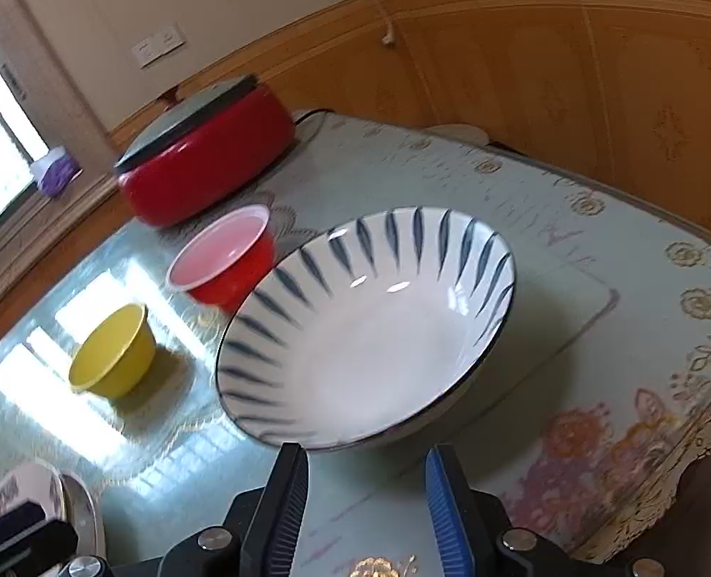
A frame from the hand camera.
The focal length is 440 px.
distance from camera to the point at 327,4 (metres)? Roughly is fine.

I'd say 1.40 metres.

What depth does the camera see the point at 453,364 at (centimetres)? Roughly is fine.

About 24 centimetres.

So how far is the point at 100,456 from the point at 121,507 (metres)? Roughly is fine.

I'd say 0.08 metres.

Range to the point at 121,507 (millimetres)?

It's about 278 millimetres away.

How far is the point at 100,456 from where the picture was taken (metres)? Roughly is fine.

The depth is 0.33 metres.

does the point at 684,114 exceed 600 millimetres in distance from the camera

Yes

